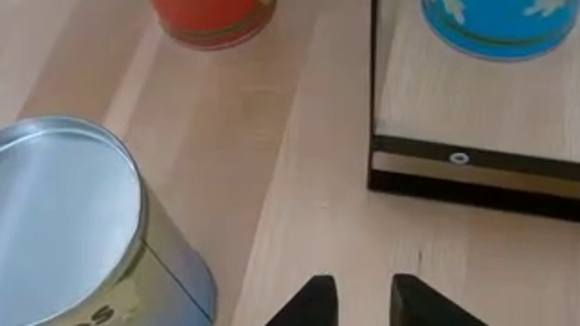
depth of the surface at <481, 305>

9.4 in

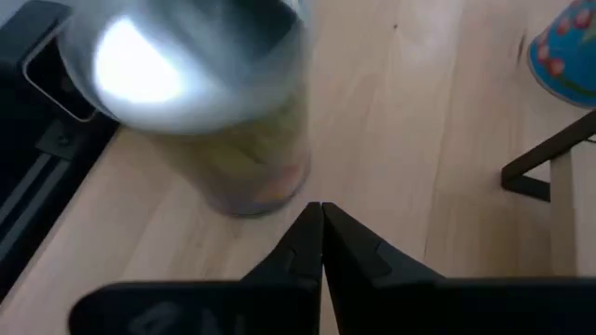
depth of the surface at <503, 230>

6.3 in

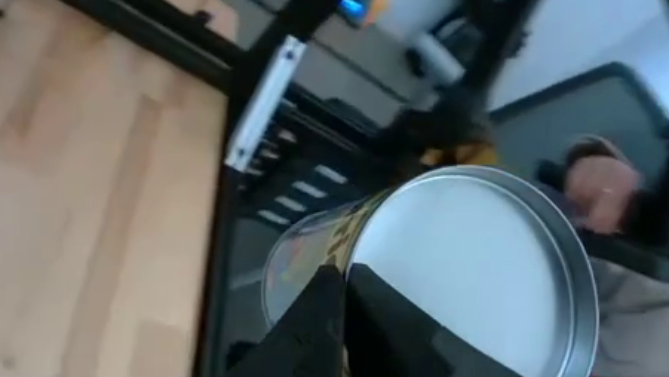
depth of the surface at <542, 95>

51.0 in

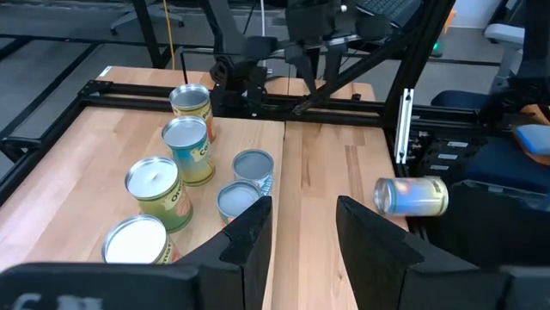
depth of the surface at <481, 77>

94.3 in

